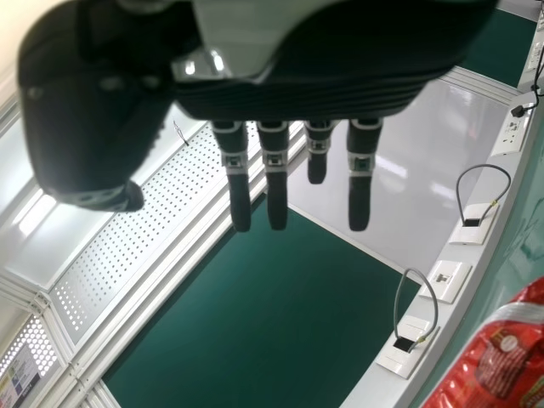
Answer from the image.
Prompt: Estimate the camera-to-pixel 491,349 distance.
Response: 109 mm.

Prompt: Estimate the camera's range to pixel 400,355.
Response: 455 mm.

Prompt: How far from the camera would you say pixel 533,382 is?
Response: 88 mm.

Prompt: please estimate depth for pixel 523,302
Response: 122 mm.

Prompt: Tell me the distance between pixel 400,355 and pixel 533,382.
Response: 412 mm.

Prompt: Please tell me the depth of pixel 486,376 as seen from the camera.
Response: 104 mm.

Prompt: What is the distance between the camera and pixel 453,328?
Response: 425 mm.

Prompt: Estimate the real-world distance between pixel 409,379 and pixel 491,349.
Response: 368 mm.

